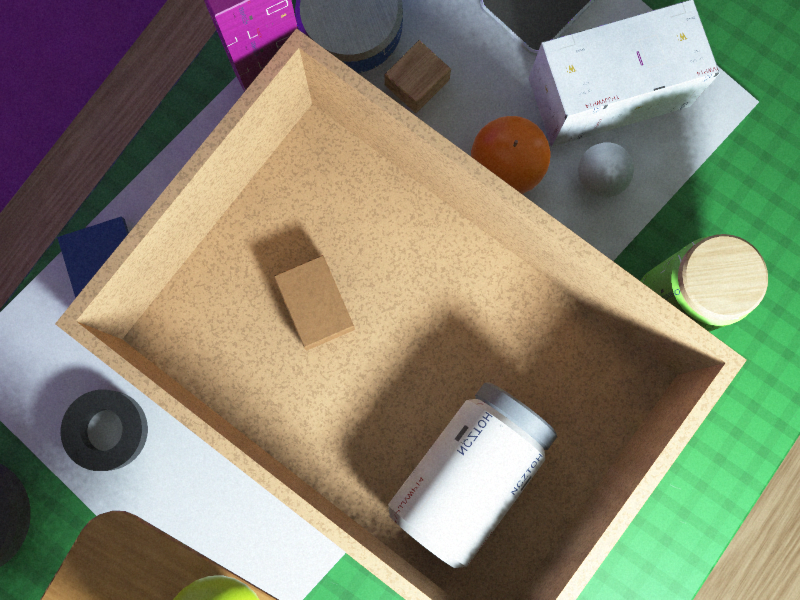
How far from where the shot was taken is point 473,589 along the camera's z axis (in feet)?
2.522

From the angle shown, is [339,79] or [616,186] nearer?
[339,79]

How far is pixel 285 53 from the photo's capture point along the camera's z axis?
2.313 ft

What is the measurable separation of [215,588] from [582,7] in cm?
53.4

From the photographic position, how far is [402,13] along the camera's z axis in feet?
2.635

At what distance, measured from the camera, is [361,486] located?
30.67 inches

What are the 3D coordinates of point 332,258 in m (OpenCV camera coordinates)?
(-0.053, -0.033, 0.804)

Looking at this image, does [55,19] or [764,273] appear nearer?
[764,273]

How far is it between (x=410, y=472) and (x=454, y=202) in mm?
211

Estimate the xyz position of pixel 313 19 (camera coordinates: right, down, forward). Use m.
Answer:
(-0.068, -0.220, 0.798)

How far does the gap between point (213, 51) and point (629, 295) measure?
1.291 feet

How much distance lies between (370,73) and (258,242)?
0.544 feet

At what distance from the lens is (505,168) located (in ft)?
2.508

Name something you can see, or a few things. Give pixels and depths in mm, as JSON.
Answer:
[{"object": "block", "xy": [417, 76], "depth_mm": 801}, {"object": "box", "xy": [314, 302], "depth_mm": 775}]

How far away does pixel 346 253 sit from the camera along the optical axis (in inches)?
31.67

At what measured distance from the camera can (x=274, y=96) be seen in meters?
0.729

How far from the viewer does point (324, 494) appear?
0.778 m

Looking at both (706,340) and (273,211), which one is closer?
(706,340)
